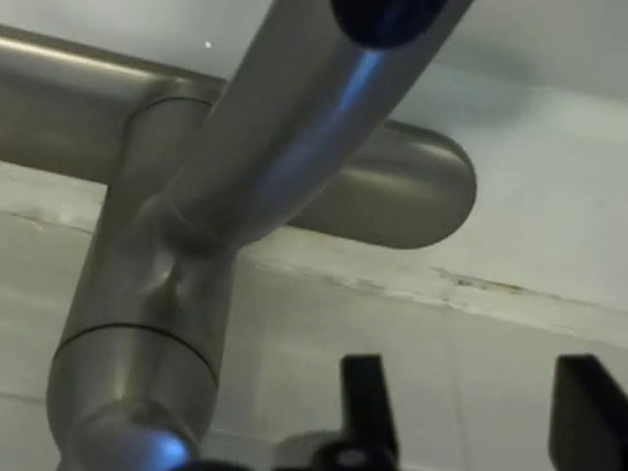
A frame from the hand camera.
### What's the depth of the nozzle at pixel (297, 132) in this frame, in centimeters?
19.0cm

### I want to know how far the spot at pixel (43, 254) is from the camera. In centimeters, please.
41.5cm

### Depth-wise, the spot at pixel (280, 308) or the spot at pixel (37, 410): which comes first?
the spot at pixel (37, 410)

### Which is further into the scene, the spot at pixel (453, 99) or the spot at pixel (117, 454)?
the spot at pixel (453, 99)

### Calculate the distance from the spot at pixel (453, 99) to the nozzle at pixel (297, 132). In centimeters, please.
21.8cm

